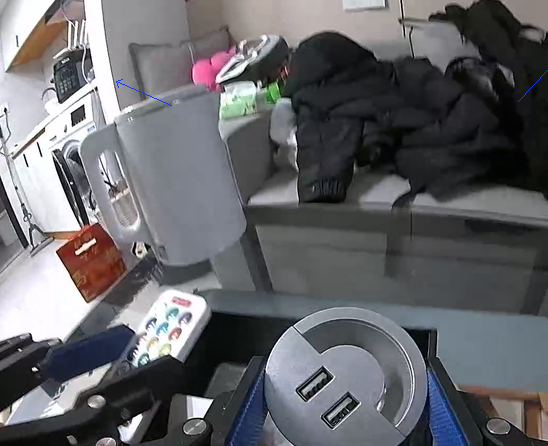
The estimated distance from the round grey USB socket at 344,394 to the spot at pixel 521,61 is 771mm.
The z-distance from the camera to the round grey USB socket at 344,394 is 92mm.
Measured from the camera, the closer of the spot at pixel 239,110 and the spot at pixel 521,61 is the spot at pixel 521,61.
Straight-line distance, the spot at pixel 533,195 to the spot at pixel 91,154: 825mm.
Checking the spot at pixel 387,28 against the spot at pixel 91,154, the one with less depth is the spot at pixel 91,154.
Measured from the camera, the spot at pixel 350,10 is 1091mm away.
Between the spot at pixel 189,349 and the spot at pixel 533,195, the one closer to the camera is the spot at pixel 189,349.
